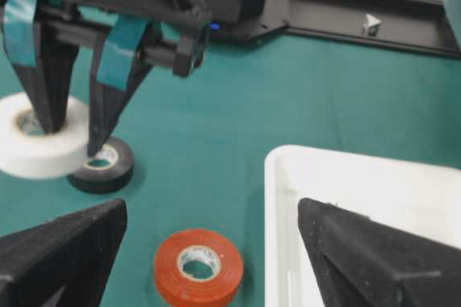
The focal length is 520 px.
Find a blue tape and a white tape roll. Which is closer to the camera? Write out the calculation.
Blue tape: at (21, 4), depth ≈ 28.0 cm
White tape roll: at (25, 154), depth ≈ 30.8 cm
Comparison: 28.0 < 30.8
Closer: blue tape
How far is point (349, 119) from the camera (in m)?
0.627
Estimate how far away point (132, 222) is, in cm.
46.9
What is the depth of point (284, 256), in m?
0.454
